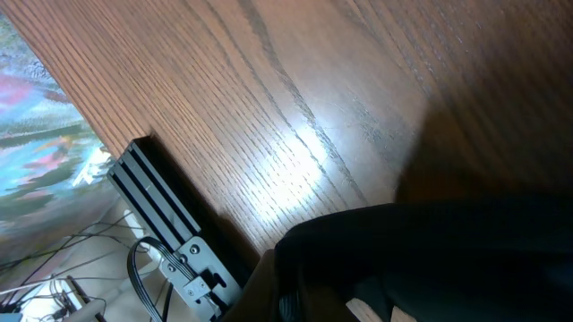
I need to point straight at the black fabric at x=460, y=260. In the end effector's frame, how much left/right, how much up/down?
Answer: The gripper should go 11 centimeters right and 6 centimeters down.
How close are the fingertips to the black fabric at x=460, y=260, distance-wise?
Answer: 14 centimeters away.
